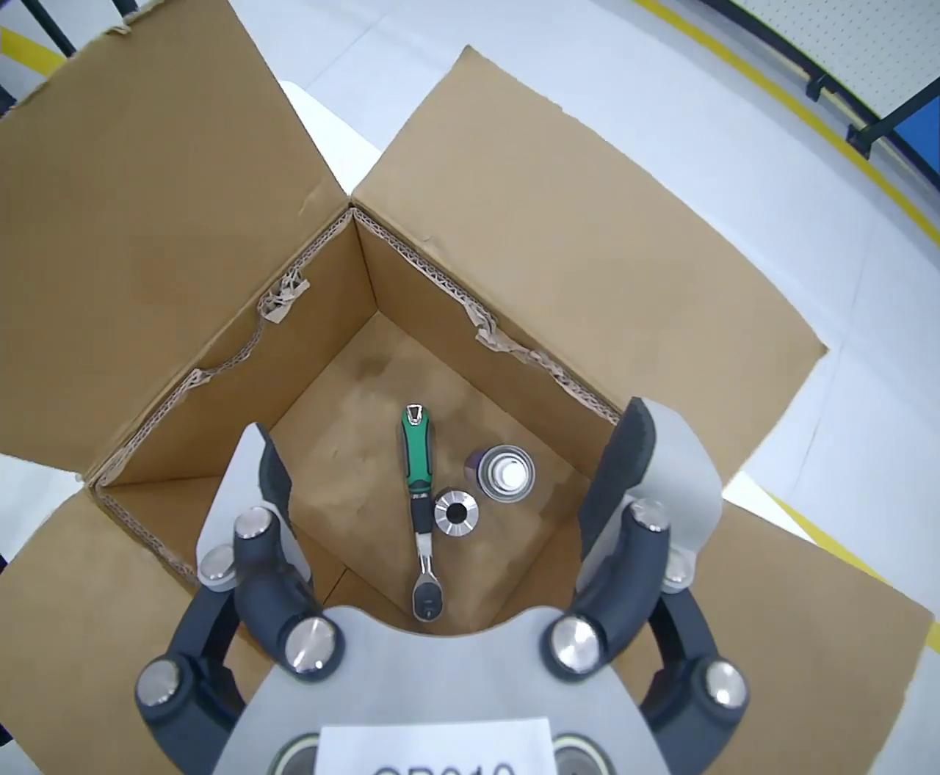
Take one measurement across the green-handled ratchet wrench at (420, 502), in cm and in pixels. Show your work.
Real span ≈ 19.3 cm
Opposite edges: (414, 403), (429, 622)
Span in the image = √((429 − 414)² + (622 − 403)²) = 220 px
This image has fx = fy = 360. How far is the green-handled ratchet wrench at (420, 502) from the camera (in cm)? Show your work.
Depth = focal length × real span ÷ span in the image = 360 × 19.3 ÷ 220 = 31.6 cm
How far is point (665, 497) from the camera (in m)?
0.078
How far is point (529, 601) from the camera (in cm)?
30.6
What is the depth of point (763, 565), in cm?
20.1
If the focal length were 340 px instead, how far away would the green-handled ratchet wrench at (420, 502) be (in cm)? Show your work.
Depth = focal length × real span ÷ span in the image = 340 × 19.3 ÷ 220 = 29.8 cm
